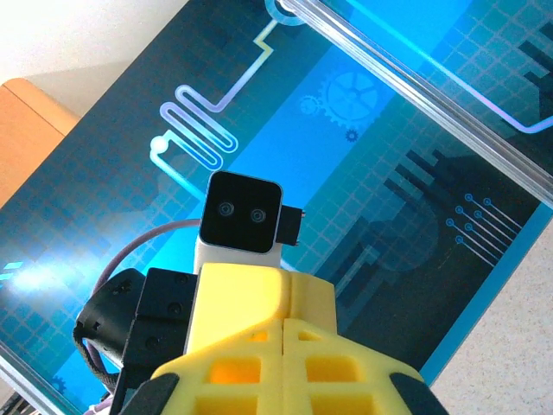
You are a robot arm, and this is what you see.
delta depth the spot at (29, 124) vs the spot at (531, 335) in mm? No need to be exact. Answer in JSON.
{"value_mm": 1143}
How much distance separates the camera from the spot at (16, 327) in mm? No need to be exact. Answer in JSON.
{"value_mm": 734}
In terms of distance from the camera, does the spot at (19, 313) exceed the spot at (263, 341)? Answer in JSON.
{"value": true}
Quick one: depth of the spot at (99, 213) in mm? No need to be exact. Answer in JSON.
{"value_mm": 762}
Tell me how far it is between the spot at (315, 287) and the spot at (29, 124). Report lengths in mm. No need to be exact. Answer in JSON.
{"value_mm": 2049}
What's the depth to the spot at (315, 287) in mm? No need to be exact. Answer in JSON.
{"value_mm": 105}
